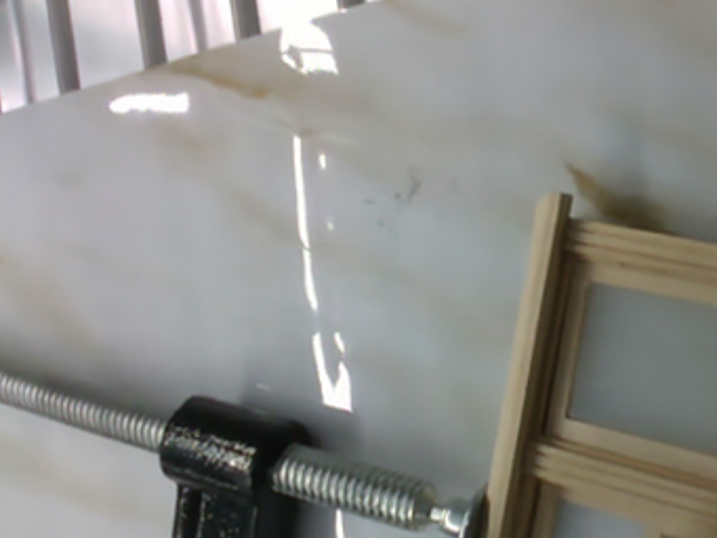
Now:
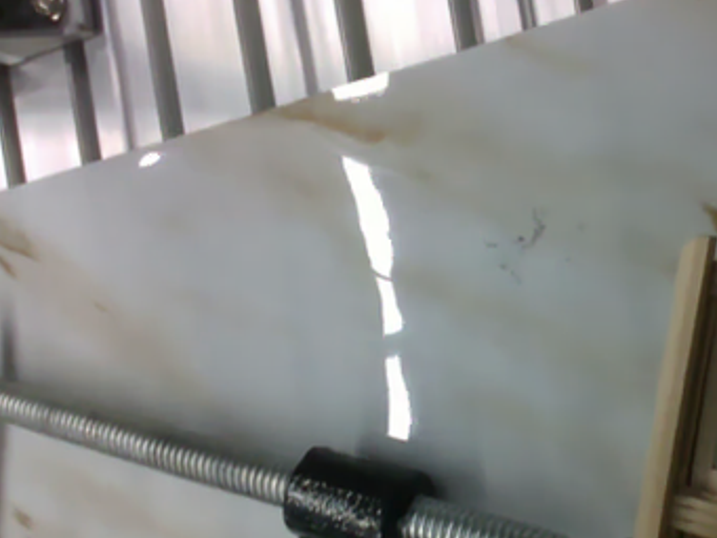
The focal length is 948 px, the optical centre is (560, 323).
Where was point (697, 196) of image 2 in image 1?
[559, 156]
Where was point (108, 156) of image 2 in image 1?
[7, 109]
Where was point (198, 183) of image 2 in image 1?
[91, 137]
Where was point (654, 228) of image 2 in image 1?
[520, 186]
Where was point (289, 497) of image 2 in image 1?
[166, 444]
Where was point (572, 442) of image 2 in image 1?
[441, 394]
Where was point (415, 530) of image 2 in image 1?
[285, 477]
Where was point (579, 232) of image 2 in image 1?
[450, 189]
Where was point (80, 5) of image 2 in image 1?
out of view
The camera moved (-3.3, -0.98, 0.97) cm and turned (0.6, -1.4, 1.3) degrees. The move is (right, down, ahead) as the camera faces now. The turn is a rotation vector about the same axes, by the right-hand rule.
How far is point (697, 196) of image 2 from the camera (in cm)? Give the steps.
Same point in image 1: (559, 156)
Lens distortion: small
Corrected for the turn = (559, 156) rotated by (-0.6, 1.4, -1.3) degrees = (578, 166)
Parallax in x = 578 - 697 = -119 px
Pixels from centre = 578 - 560 = 18 px
Depth = (focal length * move right - pixels from centre * move ahead) / parallax = (948 * (-3.3) - 18 * 0.97) / (-119) = (-3128.4 - 17.46) / (-119) = -3145.86 / (-119) = 26.4 cm
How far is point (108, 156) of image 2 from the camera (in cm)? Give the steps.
Same point in image 1: (7, 109)
Lens distortion: small
Corrected for the turn = (7, 109) rotated by (-0.6, 1.4, -1.3) degrees = (34, 134)
Parallax in x = 34 - 108 = -74 px
Pixels from centre = 34 - 560 = -526 px
Depth = (focal length * move right - pixels from centre * move ahead) / parallax = (948 * (-3.3) - (-526) * 0.97) / (-74) = (-3128.4 - (-510.22)) / (-74) = -2618.18 / (-74) = 35.4 cm
